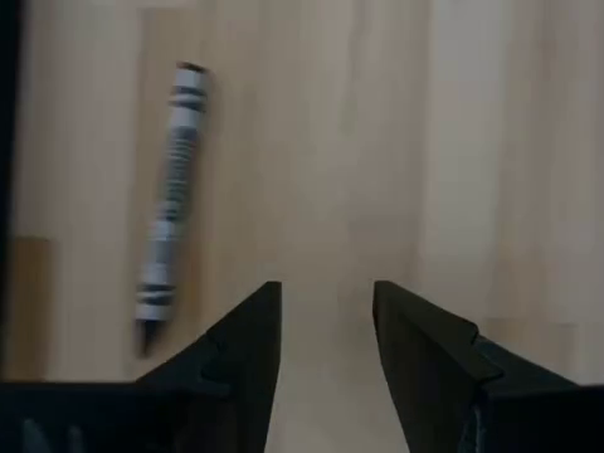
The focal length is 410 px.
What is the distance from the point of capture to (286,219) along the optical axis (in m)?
0.126

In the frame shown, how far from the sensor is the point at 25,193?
0.129 metres

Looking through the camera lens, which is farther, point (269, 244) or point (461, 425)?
point (269, 244)

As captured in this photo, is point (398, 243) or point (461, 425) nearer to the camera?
point (461, 425)

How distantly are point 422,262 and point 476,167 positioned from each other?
0.033m

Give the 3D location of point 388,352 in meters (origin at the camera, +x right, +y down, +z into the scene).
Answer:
(0.020, 0.030, 0.095)

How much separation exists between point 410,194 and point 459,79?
0.123ft

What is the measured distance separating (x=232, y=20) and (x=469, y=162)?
0.085 metres

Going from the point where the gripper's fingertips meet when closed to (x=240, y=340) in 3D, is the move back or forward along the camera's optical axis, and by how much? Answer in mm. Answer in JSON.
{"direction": "back", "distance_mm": 40}

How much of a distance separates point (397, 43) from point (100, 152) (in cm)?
9.8

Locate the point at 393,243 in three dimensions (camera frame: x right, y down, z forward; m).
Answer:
(0.028, 0.005, 0.124)

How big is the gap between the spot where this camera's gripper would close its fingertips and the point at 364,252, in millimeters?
22

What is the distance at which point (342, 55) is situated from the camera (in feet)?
0.410

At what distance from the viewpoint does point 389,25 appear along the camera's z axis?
124mm

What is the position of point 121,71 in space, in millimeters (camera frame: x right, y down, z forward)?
(-57, -49, 128)

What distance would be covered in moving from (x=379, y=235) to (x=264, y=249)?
3.5cm

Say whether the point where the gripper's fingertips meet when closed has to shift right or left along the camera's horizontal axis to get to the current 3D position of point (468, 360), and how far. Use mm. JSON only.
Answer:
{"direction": "right", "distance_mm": 17}

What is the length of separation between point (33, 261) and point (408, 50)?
0.135 meters

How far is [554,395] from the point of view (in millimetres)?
45

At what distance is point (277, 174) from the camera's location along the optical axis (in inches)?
4.95

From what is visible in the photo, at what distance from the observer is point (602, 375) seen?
121 mm

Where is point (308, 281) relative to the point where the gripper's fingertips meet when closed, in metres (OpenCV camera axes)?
(-0.007, -0.003, 0.016)

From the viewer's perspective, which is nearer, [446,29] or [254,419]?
[254,419]

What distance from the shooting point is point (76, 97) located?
0.422ft

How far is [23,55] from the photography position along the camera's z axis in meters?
0.129
